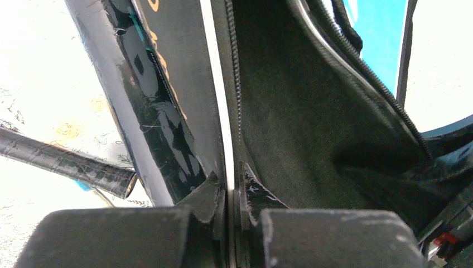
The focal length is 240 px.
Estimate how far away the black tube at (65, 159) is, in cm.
23.0
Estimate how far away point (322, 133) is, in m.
0.19
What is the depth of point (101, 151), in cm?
27.5
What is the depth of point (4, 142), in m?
0.23
